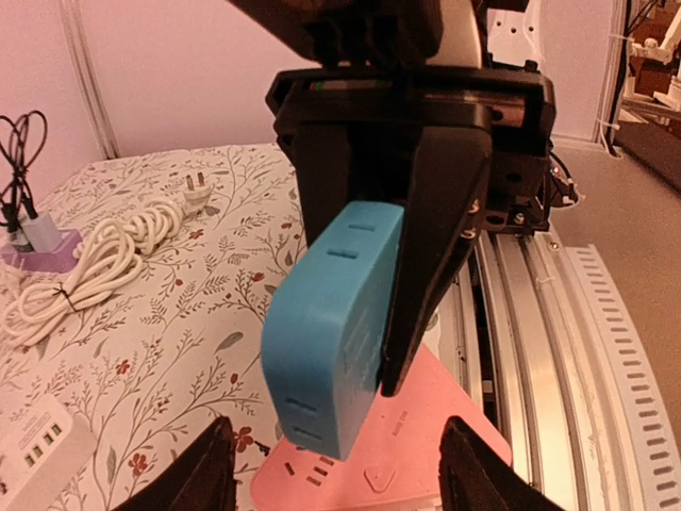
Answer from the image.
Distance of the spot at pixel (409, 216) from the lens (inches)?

3.8 inches.

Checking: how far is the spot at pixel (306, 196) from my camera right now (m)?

0.110 meters.

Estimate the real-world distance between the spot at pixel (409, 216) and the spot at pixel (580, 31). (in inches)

23.8 inches.

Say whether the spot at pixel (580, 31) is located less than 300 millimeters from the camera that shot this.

No.

